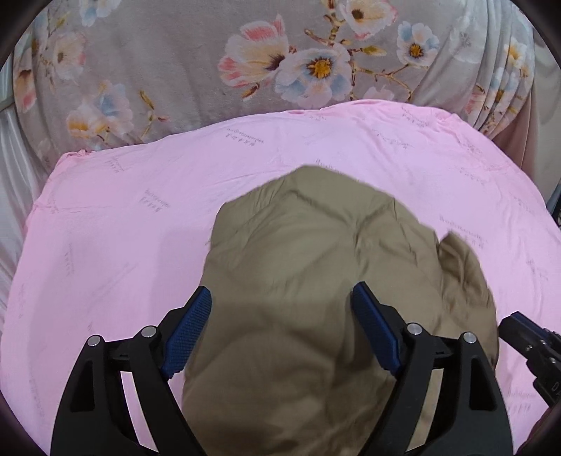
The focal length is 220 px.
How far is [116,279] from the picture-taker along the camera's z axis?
0.750ft

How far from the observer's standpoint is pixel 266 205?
170 mm

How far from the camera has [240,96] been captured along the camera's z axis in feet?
1.552

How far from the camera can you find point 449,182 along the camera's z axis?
314mm

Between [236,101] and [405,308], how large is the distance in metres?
0.563

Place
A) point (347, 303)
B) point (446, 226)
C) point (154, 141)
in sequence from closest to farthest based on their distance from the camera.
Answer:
point (347, 303), point (446, 226), point (154, 141)

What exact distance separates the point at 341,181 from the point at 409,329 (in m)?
0.136

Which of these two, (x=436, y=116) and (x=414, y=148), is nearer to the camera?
(x=414, y=148)

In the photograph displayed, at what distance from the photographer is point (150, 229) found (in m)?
0.298

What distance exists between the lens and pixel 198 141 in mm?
445

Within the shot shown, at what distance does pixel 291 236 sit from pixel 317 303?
4.7 cm

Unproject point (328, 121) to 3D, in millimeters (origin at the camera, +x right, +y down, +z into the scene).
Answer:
(120, -264, 485)

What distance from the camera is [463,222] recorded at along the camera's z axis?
0.246m

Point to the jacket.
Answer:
[315,280]

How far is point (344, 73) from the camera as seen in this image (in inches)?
17.56

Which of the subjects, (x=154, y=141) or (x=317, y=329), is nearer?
(x=317, y=329)

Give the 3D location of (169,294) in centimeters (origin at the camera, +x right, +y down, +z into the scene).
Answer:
(-12.8, 7.8, 21.5)

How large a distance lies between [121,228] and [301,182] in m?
0.322
